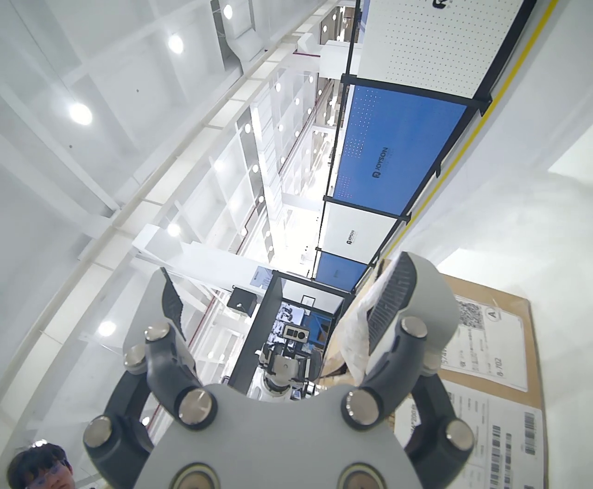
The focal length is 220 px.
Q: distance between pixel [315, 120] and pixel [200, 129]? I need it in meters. 3.65m.
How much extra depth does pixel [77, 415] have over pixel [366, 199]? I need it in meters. 0.46m.
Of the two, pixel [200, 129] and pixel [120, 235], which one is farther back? Pixel [200, 129].
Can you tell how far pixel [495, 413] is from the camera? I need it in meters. 0.17m.
